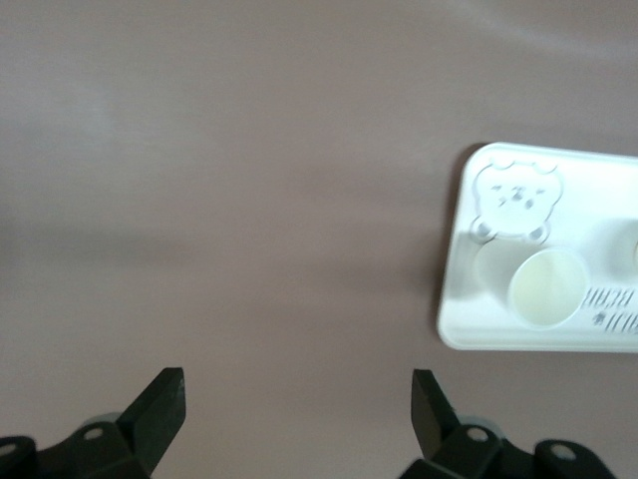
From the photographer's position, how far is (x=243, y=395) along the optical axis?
410 millimetres

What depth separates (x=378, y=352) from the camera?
42.2 cm

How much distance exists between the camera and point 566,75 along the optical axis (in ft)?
1.257

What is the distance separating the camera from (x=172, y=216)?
1.178 ft

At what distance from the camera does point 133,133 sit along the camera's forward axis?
0.339 m

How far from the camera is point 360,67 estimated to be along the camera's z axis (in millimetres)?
354

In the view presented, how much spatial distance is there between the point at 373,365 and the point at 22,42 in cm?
43.7

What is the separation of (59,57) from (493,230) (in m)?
0.433

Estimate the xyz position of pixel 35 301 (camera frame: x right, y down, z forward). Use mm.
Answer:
(-268, 54, 358)

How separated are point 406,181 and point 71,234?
31.9 cm

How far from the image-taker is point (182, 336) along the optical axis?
0.386m

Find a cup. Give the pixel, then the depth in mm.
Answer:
[545,287], 350 mm

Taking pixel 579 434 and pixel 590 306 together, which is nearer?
pixel 590 306

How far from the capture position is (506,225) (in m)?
0.408

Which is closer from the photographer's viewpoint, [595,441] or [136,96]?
[136,96]

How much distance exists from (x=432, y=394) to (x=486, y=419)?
0.407 metres

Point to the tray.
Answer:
[498,335]

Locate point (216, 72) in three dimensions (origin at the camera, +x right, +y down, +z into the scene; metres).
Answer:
(-0.093, -0.150, 0.338)

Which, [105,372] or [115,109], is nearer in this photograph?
[115,109]
